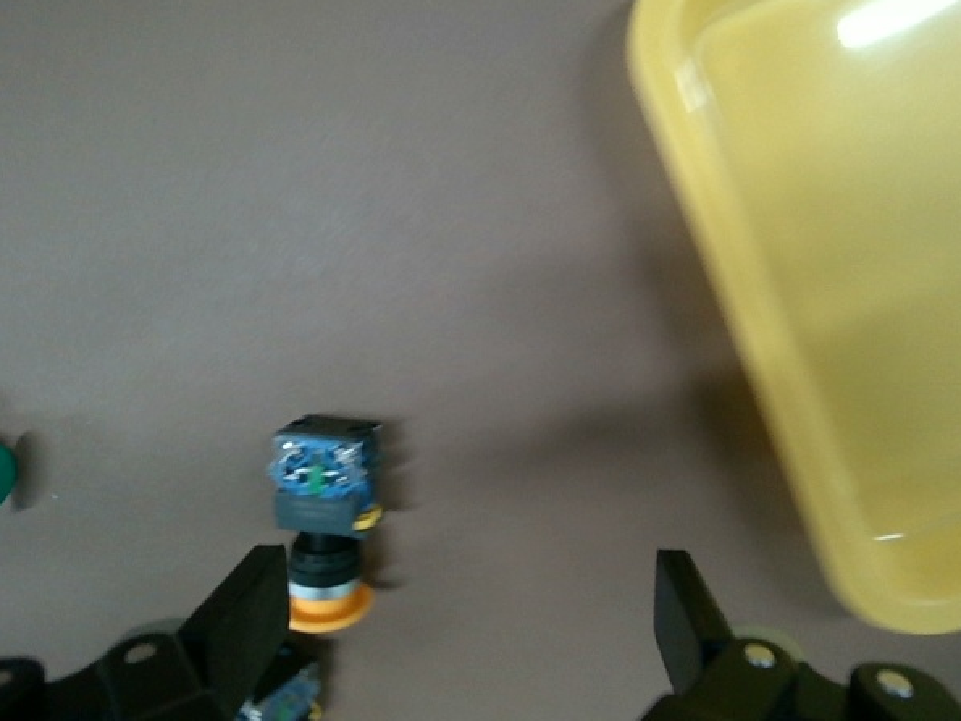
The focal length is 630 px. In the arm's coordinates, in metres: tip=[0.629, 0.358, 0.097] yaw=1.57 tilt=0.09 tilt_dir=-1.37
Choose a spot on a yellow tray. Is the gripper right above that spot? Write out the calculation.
Yellow tray: at (835, 94)
Spot straight below the gripper: (511, 447)
Gap right in the image ≈ 0.122 m
Gap up in the image ≈ 0.138 m
Image right, in the arm's axes = (cos(yaw), sin(yaw)) = (cos(1.57), sin(1.57)) = (0.001, 1.000)
Image up, in the arm's axes = (-sin(yaw), cos(yaw)) = (-1.000, 0.001)
Move = gap right × image right + gap up × image up = 0.122 × (0.001, 1.000) + 0.138 × (-1.000, 0.001) = (-0.138, 0.122) m
Goal = tip + move = (0.629, 0.358) + (-0.138, 0.122) = (0.491, 0.480) m
Length of the move = √((-0.138)² + 0.122²) = 0.184 m
Lined up (within 0.02 m)? 0.184 ≥ 0.02, so no
